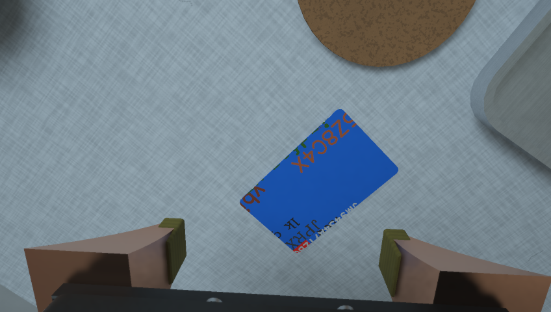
**Question:** Between the card seen at column 319, row 182 and the point at column 0, row 4, how far is it, in millimetres? Roughly is fine. Return JSON.
**Answer:** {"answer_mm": 199}

**Question:** Say how much deeper the point at column 354, row 291 sits than the point at column 449, row 160. (in millimetres) Roughly is fine. Return JSON.
**Answer:** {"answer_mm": 34}

**Question:** What distance separates the point at column 516, row 87 from the camera, in millimetres? Roughly is fine. Return JSON.
**Answer:** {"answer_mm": 179}

**Question:** The point at column 449, row 160 and the point at column 399, row 149: distance, in millimetres? Roughly is fine. Return JSON.
**Answer:** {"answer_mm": 31}

